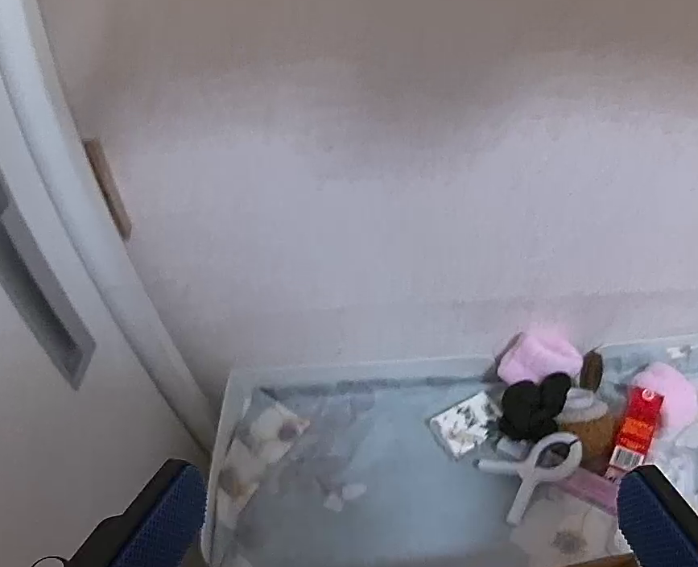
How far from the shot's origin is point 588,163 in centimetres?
33.4

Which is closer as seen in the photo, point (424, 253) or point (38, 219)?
point (38, 219)

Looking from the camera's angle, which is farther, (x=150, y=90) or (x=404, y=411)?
(x=404, y=411)

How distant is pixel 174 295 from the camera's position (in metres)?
0.436

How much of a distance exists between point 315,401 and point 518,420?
20.6 centimetres

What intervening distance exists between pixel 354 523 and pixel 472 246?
260mm

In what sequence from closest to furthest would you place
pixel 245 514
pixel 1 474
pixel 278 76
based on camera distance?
1. pixel 1 474
2. pixel 278 76
3. pixel 245 514

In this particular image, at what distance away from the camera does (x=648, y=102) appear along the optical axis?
0.978ft

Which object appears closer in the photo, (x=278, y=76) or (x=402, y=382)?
(x=278, y=76)

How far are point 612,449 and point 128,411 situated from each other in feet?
1.400

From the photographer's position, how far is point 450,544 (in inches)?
14.73

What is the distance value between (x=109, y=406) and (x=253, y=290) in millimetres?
159

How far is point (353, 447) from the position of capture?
460 millimetres

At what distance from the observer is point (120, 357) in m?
0.387

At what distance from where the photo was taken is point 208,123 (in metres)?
0.334

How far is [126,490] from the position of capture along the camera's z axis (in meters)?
0.371

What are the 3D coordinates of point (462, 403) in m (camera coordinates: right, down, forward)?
(0.109, 0.115, 0.462)

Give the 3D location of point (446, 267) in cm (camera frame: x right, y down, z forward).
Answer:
(8.0, -1.4, 40.6)

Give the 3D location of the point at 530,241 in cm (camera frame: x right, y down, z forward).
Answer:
(14.5, -3.7, 38.3)

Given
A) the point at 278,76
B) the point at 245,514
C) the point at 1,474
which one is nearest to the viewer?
the point at 1,474

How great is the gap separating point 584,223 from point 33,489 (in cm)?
45.0

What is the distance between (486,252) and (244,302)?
0.215m

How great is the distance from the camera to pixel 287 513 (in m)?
0.419
